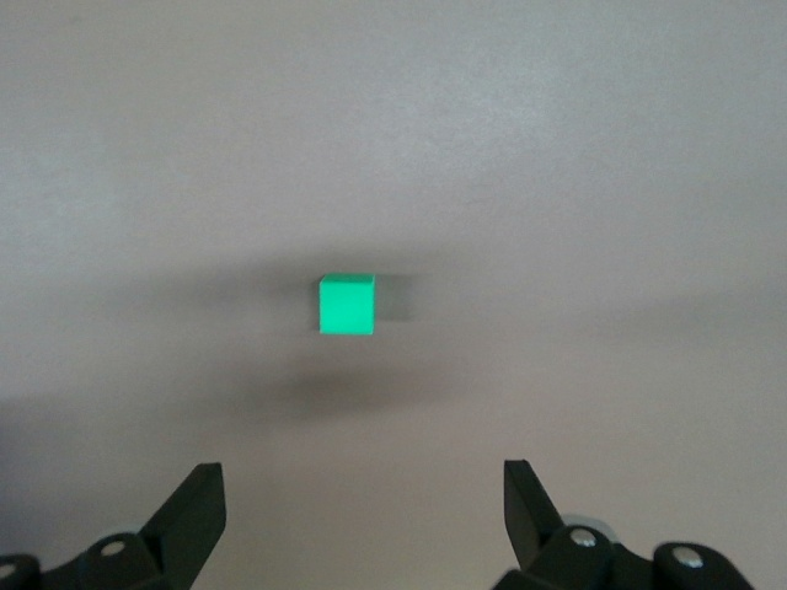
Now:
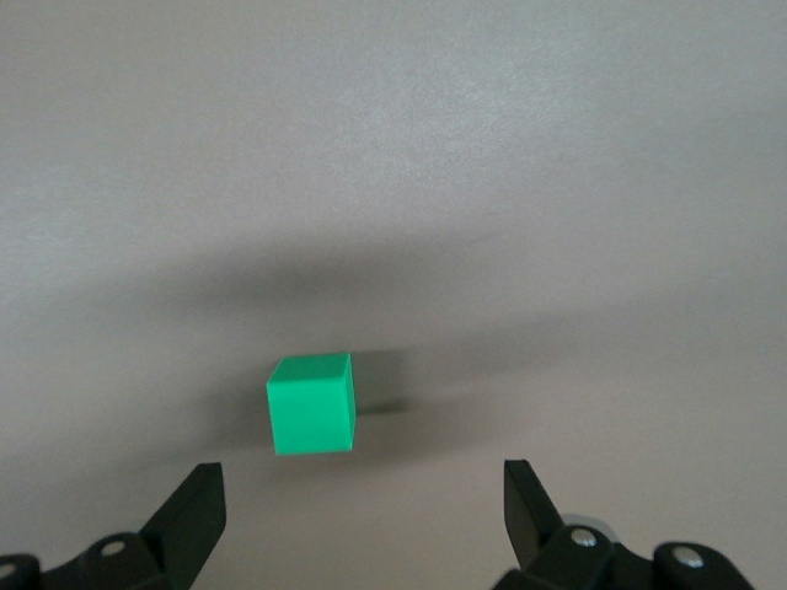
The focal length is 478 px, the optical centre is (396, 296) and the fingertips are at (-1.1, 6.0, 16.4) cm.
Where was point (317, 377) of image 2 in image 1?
[354, 281]
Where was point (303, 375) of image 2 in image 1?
[343, 281]
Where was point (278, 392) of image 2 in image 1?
[326, 289]
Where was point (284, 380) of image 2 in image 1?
[331, 281]
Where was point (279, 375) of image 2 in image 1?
[327, 279]
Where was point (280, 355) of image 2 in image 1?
[326, 271]
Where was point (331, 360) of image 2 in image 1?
[362, 276]
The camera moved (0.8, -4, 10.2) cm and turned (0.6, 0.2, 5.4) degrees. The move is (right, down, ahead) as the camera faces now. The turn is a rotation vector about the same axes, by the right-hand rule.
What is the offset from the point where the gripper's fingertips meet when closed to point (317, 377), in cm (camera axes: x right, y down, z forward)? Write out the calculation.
In image 1: (354, 281)
Lens distortion: small
Without the rotation = (354, 281) rotated by (-0.6, -0.2, -5.4) degrees = (351, 290)
Disparity in y = 290 - 377 = -87 px
Pixels from centre = 290 - 296 = -6 px
Depth = (focal length * move down - pixels from centre * move ahead) / disparity = (478 * (-4) - (-6) * 10.2) / (-87) = (-1912 - (-61.2)) / (-87) = -1850.8 / (-87) = 21.3 cm
Right of the camera = (x - centre x) * depth / focal length = (317 - 396) * 21.3 / 478 = -3.5 cm
Down from the camera = (y - centre y) * depth / focal length = (377 - 296) * 21.3 / 478 = 3.6 cm
Offset = (right, down, depth) - fingertips = (-3.5, 3.6, 21.3) - (-1.1, 6.0, 16.4) = (-2.4, -2.4, 4.9) cm
Between the fingers? no
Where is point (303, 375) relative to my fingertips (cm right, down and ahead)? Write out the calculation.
In image 1: (343, 281)
Lens distortion: small
Without the rotation = (343, 281) rotated by (-0.6, -0.2, -5.4) degrees = (340, 291)
Disparity in y = 291 - 375 = -84 px
Pixels from centre = 291 - 296 = -5 px
Depth = (focal length * move down - pixels from centre * move ahead) / disparity = (478 * (-4) - (-5) * 10.2) / (-84) = (-1912 - (-51)) / (-84) = -1861 / (-84) = 22.2 cm
Right of the camera = (x - centre x) * depth / focal length = (303 - 396) * 22.2 / 478 = -4.3 cm
Down from the camera = (y - centre y) * depth / focal length = (375 - 296) * 22.2 / 478 = 3.7 cm
Offset = (right, down, depth) - fingertips = (-4.3, 3.7, 22.2) - (-1.1, 6.0, 16.4) = (-3.2, -2.3, 5.8) cm
Between the fingers? no
